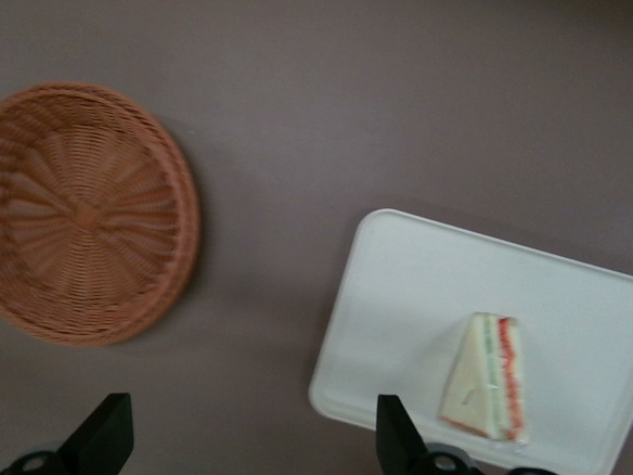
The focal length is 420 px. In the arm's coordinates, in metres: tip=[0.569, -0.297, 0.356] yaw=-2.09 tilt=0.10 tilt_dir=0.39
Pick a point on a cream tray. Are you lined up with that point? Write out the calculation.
Cream tray: pixel (416, 313)
Spot straight below the gripper: (299, 277)
Gap right in the image: about 0.140 m
Gap up in the image: about -0.044 m
Image right, in the arm's axes = (cos(yaw), sin(yaw)) = (cos(-2.09), sin(-2.09)) = (-0.496, -0.868)
Image up, in the arm's axes = (-sin(yaw), cos(yaw)) = (0.868, -0.496)
Move = gap right * image right + gap up * image up = 0.140 * (-0.496, -0.868) + (-0.044) * (0.868, -0.496) = (-0.108, -0.100) m
Target = tip + move = (0.569, -0.297) + (-0.108, -0.100) = (0.461, -0.397) m
Distance to move = sqrt((-0.108)^2 + (-0.100)^2) = 0.147 m
Lined up (within 0.02 m)? 0.147 >= 0.02, so no
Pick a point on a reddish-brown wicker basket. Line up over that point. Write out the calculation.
Reddish-brown wicker basket: pixel (74, 213)
Spot straight below the gripper: (299, 277)
Gap right in the image: about -0.270 m
Gap up in the image: about 0.081 m
Image right, in the arm's axes = (cos(yaw), sin(yaw)) = (cos(-2.09), sin(-2.09)) = (-0.496, -0.868)
Image up, in the arm's axes = (-sin(yaw), cos(yaw)) = (0.868, -0.496)
Move = gap right * image right + gap up * image up = -0.270 * (-0.496, -0.868) + 0.081 * (0.868, -0.496) = (0.204, 0.194) m
Target = tip + move = (0.569, -0.297) + (0.204, 0.194) = (0.773, -0.103) m
Distance to move = sqrt(0.204^2 + 0.194^2) = 0.282 m
Lined up before the move (within 0.02 m)? 0.282 >= 0.02, so no
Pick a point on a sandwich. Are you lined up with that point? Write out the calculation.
Sandwich: pixel (489, 377)
Spot straight below the gripper: (299, 277)
Gap right in the image: about 0.210 m
Gap up in the image: about -0.105 m
Image right, in the arm's axes = (cos(yaw), sin(yaw)) = (cos(-2.09), sin(-2.09)) = (-0.496, -0.868)
Image up, in the arm's axes = (-sin(yaw), cos(yaw)) = (0.868, -0.496)
Move = gap right * image right + gap up * image up = 0.210 * (-0.496, -0.868) + (-0.105) * (0.868, -0.496) = (-0.195, -0.130) m
Target = tip + move = (0.569, -0.297) + (-0.195, -0.130) = (0.374, -0.427) m
Distance to move = sqrt((-0.195)^2 + (-0.130)^2) = 0.234 m
Lined up (within 0.02 m)? 0.234 >= 0.02, so no
